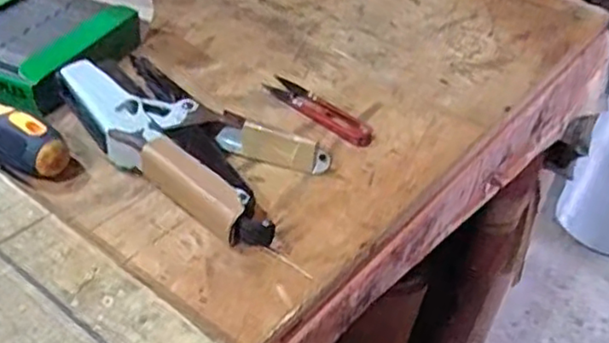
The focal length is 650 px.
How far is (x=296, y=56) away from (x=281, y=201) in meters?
0.181

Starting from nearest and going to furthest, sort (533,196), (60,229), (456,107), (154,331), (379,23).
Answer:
(154,331) < (60,229) < (456,107) < (379,23) < (533,196)

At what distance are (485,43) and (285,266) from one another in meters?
0.329

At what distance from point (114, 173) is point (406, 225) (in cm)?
18.9

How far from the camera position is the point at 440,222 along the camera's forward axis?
47.2cm

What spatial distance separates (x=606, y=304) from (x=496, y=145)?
107.6 centimetres

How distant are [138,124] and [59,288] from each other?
124 mm

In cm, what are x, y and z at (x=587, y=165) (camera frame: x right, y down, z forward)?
(65.6, -1.5, 151.2)

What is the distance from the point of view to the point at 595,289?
144.2cm

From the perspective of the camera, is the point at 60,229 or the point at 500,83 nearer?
the point at 60,229

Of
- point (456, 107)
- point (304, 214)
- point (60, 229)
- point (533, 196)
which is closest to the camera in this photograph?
point (60, 229)

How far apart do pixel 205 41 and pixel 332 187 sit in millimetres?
205

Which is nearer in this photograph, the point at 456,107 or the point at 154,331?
the point at 154,331

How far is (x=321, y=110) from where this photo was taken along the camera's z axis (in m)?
0.479

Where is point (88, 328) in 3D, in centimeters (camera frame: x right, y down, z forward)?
(-9.8, 7.1, 29.5)

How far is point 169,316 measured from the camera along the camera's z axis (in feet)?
0.990

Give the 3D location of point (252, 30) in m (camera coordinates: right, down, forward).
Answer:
(-0.046, -0.123, 0.568)

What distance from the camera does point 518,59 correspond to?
1.861 feet

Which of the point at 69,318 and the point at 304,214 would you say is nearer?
the point at 69,318

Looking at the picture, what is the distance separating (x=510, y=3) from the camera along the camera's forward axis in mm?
656

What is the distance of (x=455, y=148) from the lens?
462 millimetres

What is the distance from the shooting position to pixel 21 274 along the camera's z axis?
0.317m

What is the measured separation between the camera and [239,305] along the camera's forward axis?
1.113 ft
